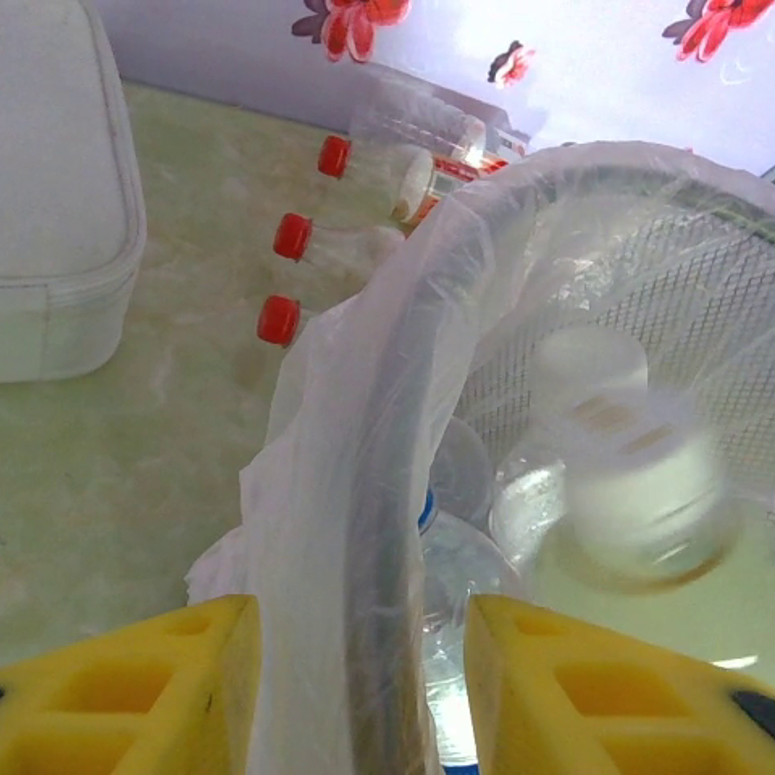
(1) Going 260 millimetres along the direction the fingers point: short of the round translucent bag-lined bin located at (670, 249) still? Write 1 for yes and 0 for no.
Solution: 0
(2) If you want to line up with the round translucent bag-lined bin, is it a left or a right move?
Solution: Right
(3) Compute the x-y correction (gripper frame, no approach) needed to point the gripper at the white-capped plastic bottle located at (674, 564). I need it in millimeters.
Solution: Right by 107 millimetres / down by 86 millimetres
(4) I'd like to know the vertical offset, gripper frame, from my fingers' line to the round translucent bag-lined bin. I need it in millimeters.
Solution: Up by 15 millimetres
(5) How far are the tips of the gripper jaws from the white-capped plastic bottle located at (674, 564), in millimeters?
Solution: 166 millimetres
